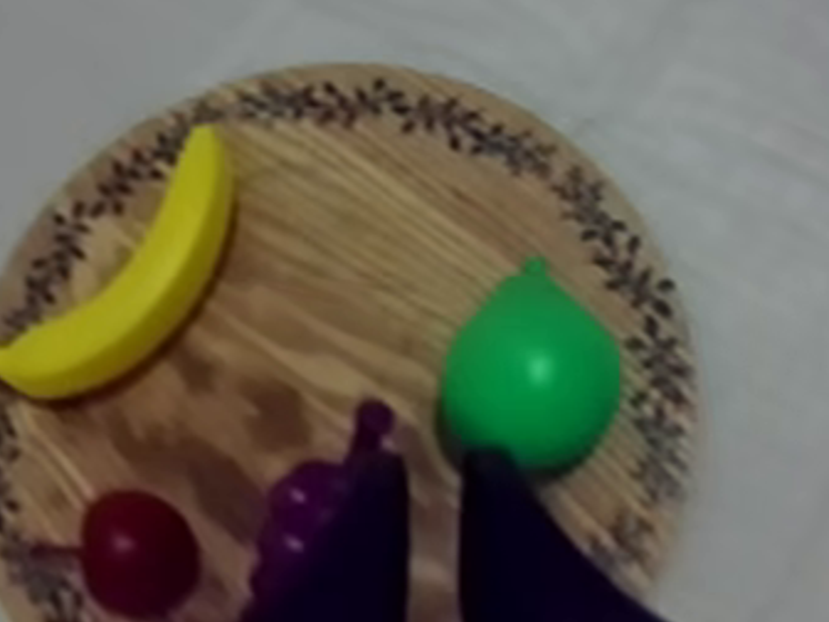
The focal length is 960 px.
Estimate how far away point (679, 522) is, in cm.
36.6
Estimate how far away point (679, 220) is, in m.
0.431
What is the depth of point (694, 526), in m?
0.373
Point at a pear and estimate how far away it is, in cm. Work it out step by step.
Location: (531, 371)
Edges: (463, 450), (594, 319)
Size in pixels = sqrt((594 - 463)**2 + (450 - 319)**2) = 185 px
Real size ~ 6.9 cm
Distance = focal length * real size / size in pixels = 960 * 6.9 / 185 = 35.8 cm
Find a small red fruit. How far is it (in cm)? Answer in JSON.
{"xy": [136, 549], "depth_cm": 34.6}
